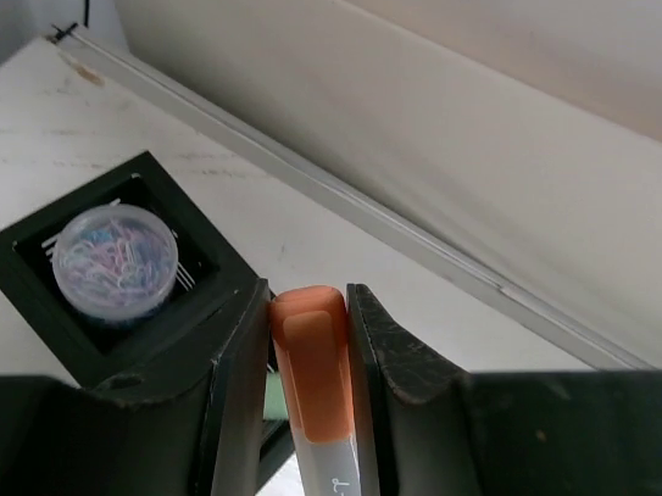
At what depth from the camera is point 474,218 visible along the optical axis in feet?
1.548

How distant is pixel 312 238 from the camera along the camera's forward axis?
1.488 feet

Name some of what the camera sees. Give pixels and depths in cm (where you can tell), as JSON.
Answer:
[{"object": "clear round container", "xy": [112, 261]}, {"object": "orange highlighter pen", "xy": [321, 390], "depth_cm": 14.0}, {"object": "black mesh organiser", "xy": [20, 268]}]

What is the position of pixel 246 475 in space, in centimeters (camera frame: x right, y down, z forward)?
(-1.7, 4.7, 9.8)

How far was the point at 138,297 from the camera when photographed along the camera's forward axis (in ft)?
0.816

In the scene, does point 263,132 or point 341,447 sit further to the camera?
point 263,132

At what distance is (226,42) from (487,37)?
0.243m

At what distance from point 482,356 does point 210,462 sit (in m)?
0.442

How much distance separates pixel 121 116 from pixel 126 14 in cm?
13.6

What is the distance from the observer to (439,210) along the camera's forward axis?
19.21 inches

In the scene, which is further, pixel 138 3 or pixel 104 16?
pixel 104 16

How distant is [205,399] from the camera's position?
6.7 cm

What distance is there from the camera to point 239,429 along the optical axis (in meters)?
0.090

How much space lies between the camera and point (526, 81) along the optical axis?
0.329 m

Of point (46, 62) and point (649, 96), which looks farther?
point (46, 62)

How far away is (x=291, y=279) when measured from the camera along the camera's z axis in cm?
42.9

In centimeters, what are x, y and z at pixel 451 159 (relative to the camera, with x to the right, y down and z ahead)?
(10.6, -7.8, 41.7)

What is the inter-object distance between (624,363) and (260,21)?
52.5 cm
